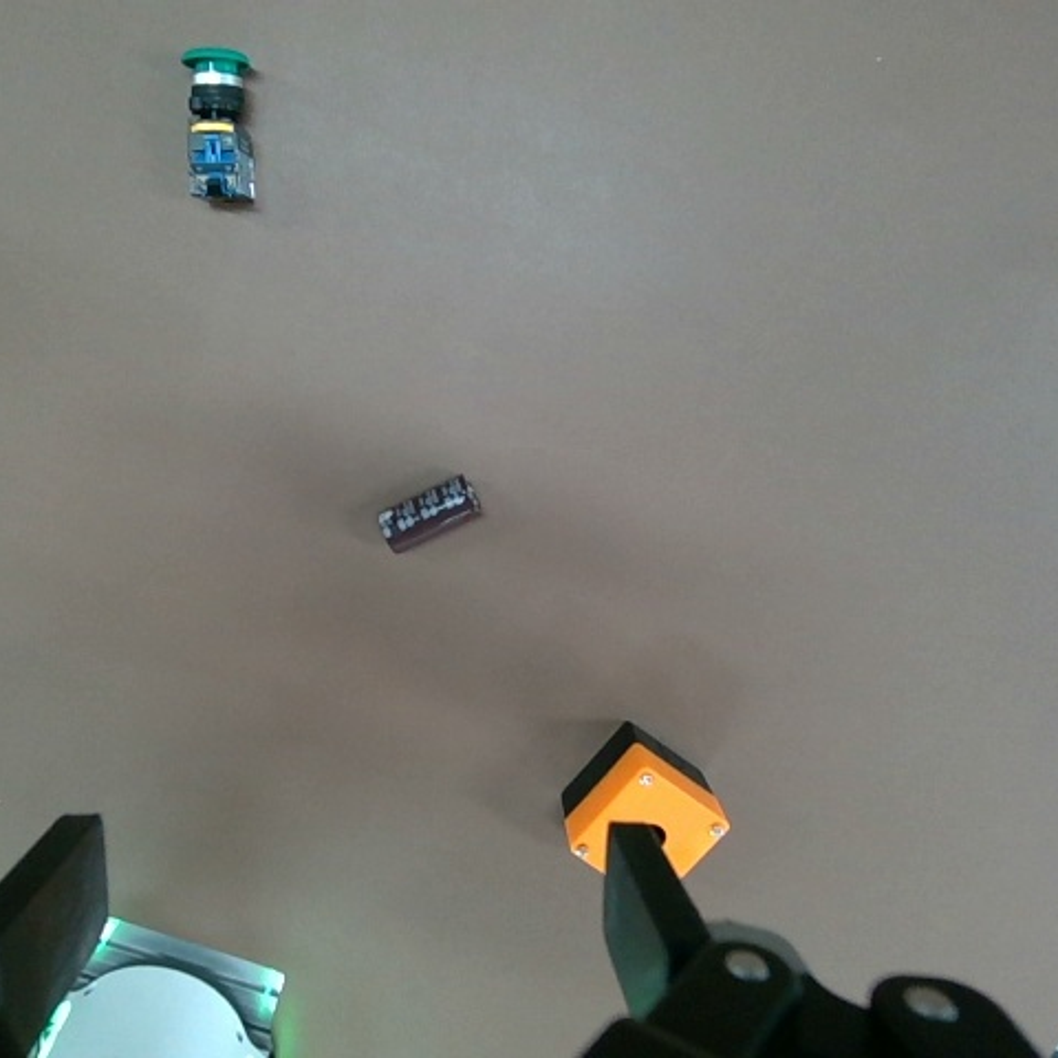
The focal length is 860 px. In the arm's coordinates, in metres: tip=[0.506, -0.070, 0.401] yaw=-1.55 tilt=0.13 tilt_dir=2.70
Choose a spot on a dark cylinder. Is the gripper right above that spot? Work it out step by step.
Dark cylinder: at (430, 512)
Going straight down, the gripper lands at: (433, 479)
Error right in the image ≈ 0.000 m
Error up in the image ≈ -0.017 m
Image right, in the arm's axes = (cos(yaw), sin(yaw)) = (cos(-1.55), sin(-1.55)) = (0.021, -1.000)
Image up, in the arm's axes = (-sin(yaw), cos(yaw)) = (1.000, 0.021)
Move = error right × image right + error up × image up = 0.000 × (0.021, -1.000) + (-0.017) × (1.000, 0.021) = (-0.017, 0.000) m
Target = tip + move = (0.506, -0.070) + (-0.017, 0.000) = (0.489, -0.070) m
Distance to move = √((-0.017)² + 0.000²) = 0.017 m
Lined up (within 0.02 m)? 0.017 < 0.02, so yes
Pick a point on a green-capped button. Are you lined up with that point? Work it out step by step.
Green-capped button: at (217, 133)
Going straight down, the gripper lands at: (433, 479)
Error right in the image ≈ -0.117 m
Error up in the image ≈ 0.204 m
Image right, in the arm's axes = (cos(yaw), sin(yaw)) = (cos(-1.55), sin(-1.55)) = (0.021, -1.000)
Image up, in the arm's axes = (-sin(yaw), cos(yaw)) = (1.000, 0.021)
Move = error right × image right + error up × image up = -0.117 × (0.021, -1.000) + 0.204 × (1.000, 0.021) = (0.202, 0.121) m
Target = tip + move = (0.506, -0.070) + (0.202, 0.121) = (0.708, 0.051) m
Distance to move = √(0.202² + 0.121²) = 0.235 m
Lined up (within 0.02 m)? 0.235 ≥ 0.02, so no
